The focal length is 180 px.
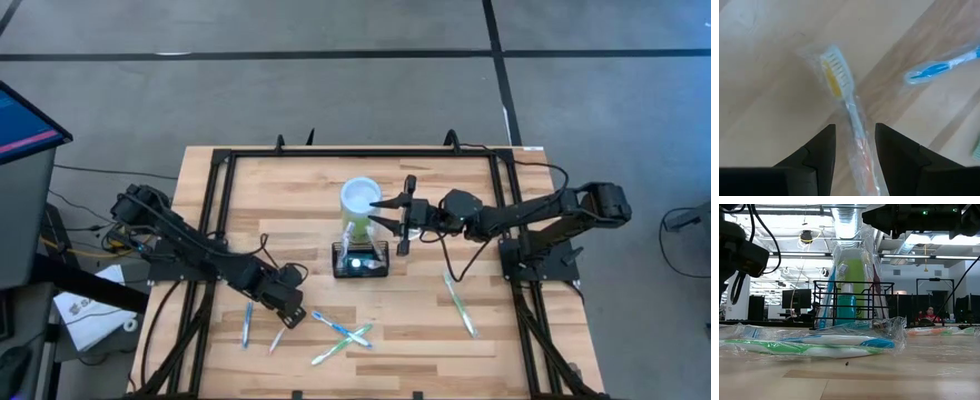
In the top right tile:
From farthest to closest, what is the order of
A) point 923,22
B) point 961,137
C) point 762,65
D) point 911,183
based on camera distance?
1. point 961,137
2. point 923,22
3. point 762,65
4. point 911,183

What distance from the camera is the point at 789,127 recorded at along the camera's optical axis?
0.381 feet

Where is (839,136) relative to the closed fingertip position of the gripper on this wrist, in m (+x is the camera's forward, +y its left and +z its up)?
(0.020, 0.013, -0.009)

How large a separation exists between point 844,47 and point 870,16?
0.03 m

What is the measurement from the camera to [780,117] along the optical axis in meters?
0.11

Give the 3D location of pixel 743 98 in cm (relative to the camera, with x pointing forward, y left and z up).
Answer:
(10.3, 6.4, -0.1)

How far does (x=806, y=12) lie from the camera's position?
10.5cm

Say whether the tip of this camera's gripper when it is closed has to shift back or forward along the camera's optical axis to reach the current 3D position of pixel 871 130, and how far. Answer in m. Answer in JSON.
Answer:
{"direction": "forward", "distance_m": 0.028}

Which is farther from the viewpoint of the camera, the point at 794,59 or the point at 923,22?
the point at 923,22

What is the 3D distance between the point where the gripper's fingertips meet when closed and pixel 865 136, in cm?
3.0

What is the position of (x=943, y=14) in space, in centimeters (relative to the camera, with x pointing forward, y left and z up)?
(13.6, -7.1, 6.3)

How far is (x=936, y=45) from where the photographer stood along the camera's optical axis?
0.14m

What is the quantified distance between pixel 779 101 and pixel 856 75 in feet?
0.18

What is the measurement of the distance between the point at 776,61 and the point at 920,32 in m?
0.10

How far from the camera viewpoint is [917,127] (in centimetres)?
15.2

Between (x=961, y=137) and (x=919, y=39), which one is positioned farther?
(x=961, y=137)

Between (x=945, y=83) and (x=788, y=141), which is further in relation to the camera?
(x=945, y=83)

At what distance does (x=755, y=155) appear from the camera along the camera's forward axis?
0.369ft

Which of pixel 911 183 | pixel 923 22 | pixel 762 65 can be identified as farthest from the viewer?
pixel 923 22

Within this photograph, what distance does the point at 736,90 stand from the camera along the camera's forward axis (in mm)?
101

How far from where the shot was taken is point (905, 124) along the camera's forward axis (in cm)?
14.7

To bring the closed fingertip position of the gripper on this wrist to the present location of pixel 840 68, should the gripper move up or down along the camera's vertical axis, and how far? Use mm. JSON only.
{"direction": "up", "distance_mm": 39}

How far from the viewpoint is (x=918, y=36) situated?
0.437 ft

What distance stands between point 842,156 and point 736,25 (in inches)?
4.32

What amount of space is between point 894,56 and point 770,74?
0.283ft

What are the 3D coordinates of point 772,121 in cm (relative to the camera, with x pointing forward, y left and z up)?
(11.2, 5.0, -1.5)

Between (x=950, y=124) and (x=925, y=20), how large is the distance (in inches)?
3.69
